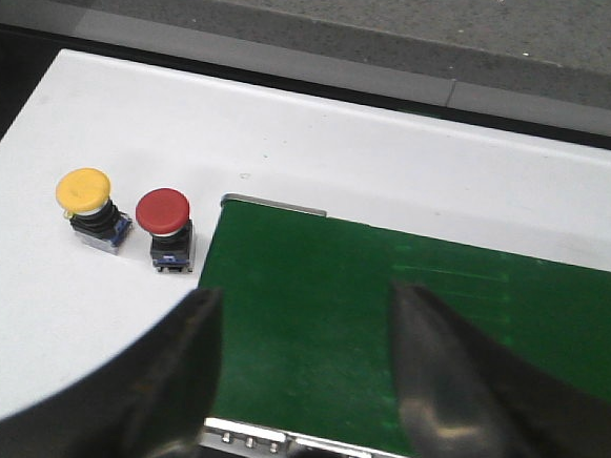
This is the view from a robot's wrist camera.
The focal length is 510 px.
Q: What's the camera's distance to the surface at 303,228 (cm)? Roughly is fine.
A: Roughly 38 cm.
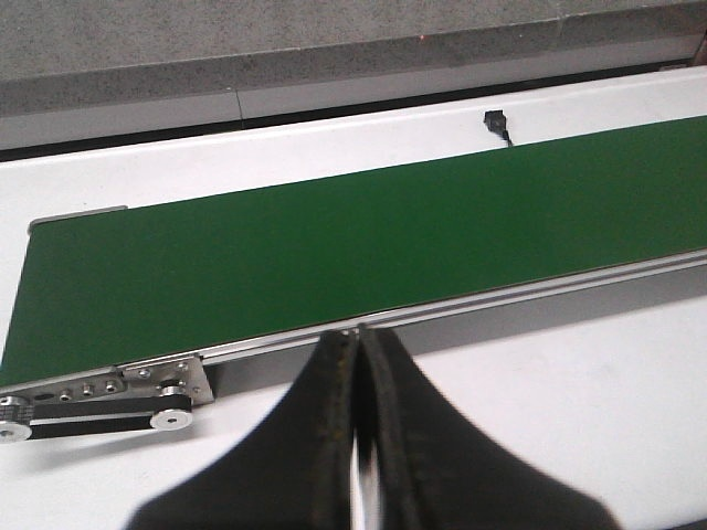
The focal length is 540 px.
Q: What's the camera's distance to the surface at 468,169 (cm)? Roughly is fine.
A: Roughly 48 cm.
